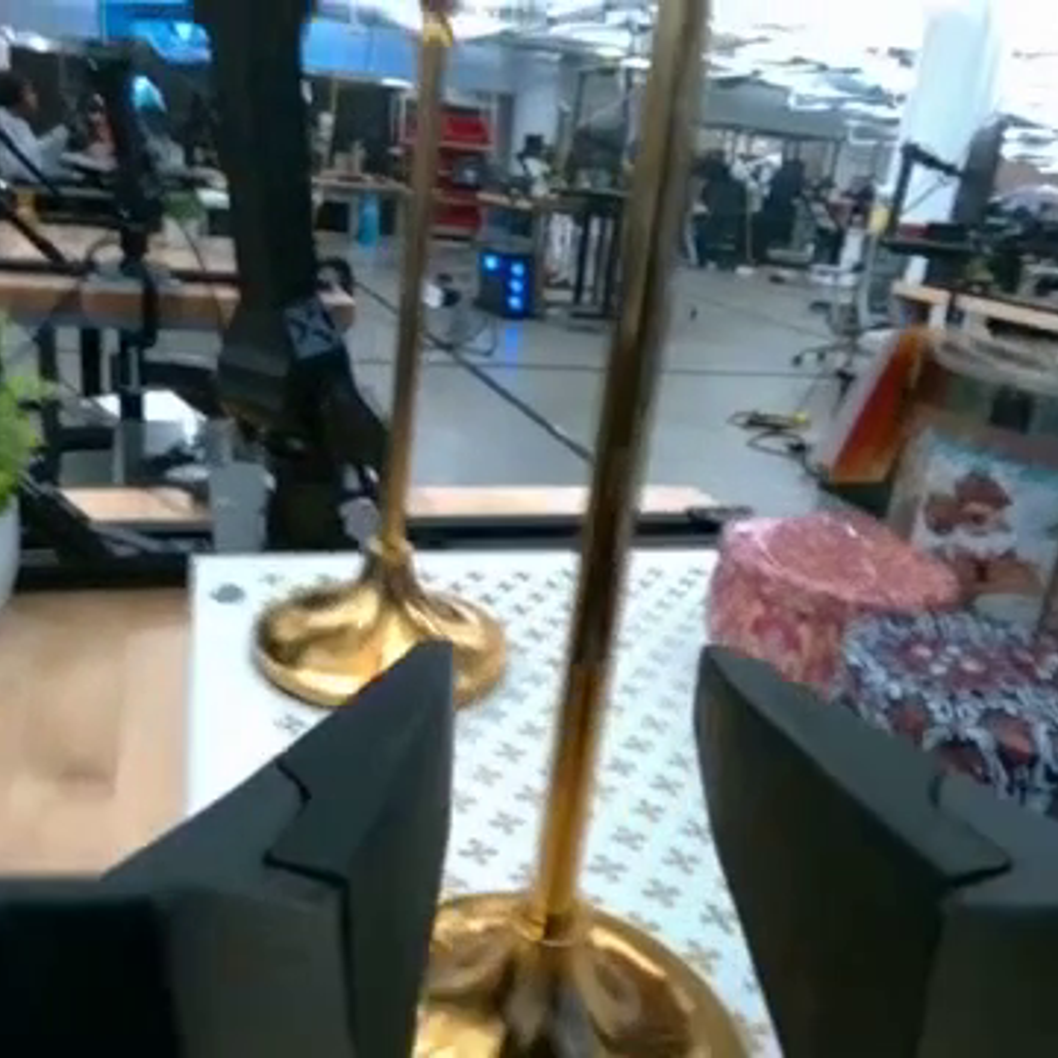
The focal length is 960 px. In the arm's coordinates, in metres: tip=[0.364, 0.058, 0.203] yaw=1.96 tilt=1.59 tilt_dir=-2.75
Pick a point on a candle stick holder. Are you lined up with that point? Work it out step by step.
Candle stick holder: pixel (553, 983)
Where the gripper would land, going straight down: (545, 1036)
Error right in the image ≈ 0.001 m
Error up in the image ≈ 0.007 m
Image right, in the arm's axes = (cos(yaw), sin(yaw)) = (cos(1.96), sin(1.96)) = (-0.379, 0.925)
Image up, in the arm's axes = (-sin(yaw), cos(yaw)) = (-0.925, -0.379)
Move = error right * image right + error up * image up = 0.001 * (-0.379, 0.925) + 0.007 * (-0.925, -0.379) = (-0.007, -0.002) m
New position = tip + move = (0.364, 0.058) + (-0.007, -0.002) = (0.357, 0.056) m
Distance to move = sqrt((-0.007)^2 + (-0.002)^2) = 0.007 m
Lined up (within 0.02 m)? 0.007 < 0.02, so yes
